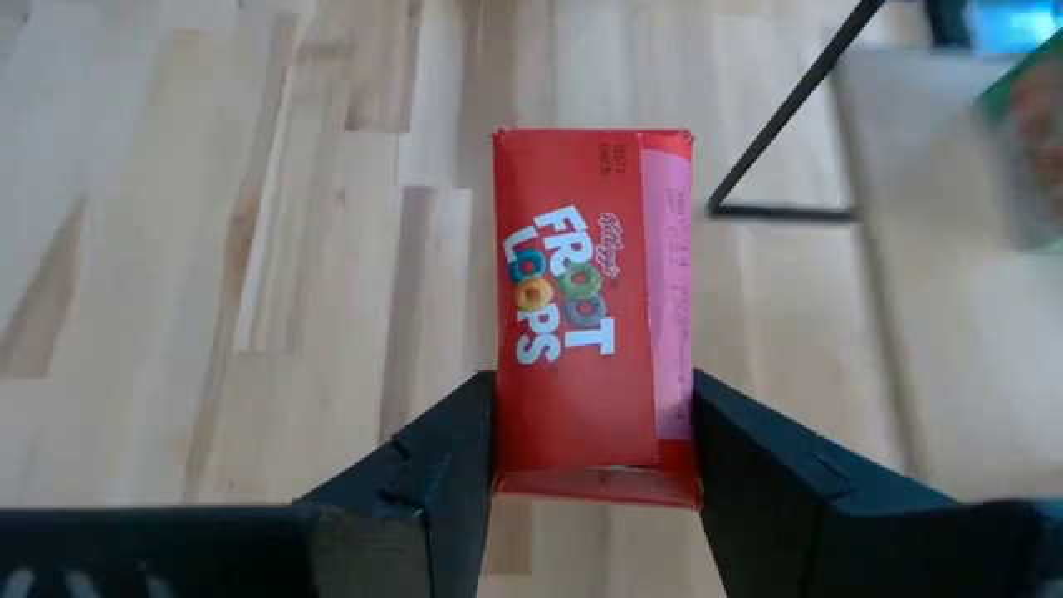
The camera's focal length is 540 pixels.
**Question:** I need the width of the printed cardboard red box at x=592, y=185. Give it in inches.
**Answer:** 1.3

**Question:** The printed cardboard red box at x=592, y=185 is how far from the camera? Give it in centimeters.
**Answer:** 10.2

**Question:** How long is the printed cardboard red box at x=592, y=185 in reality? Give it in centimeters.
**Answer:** 6.8

